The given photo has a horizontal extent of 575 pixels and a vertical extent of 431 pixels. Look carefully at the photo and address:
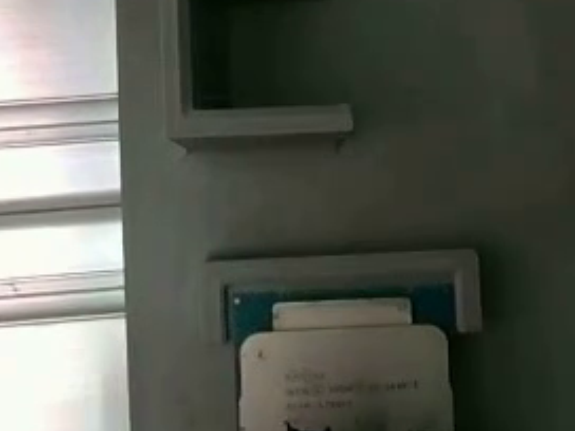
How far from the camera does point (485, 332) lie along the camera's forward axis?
7.39 inches

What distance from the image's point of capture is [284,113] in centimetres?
14.6

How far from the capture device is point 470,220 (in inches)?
7.34

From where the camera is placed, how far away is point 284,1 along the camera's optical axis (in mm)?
184

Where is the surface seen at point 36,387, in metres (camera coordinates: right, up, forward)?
(-0.056, -0.038, 0.192)

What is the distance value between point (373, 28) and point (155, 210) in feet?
0.21

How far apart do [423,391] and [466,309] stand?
0.02 m

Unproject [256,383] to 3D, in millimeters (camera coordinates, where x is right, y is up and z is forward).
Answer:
(-6, -34, 172)

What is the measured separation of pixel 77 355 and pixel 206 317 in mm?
36

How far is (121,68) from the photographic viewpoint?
0.18m

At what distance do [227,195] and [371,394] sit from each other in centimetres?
5.2

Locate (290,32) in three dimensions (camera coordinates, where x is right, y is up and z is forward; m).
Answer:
(0.001, 0.041, 0.184)

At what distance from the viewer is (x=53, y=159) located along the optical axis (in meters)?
0.19

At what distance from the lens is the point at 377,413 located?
172 mm

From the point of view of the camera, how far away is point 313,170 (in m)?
0.18

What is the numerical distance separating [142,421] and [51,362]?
0.082 feet

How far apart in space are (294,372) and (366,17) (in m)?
0.08

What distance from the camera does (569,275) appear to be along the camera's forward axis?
18.7cm
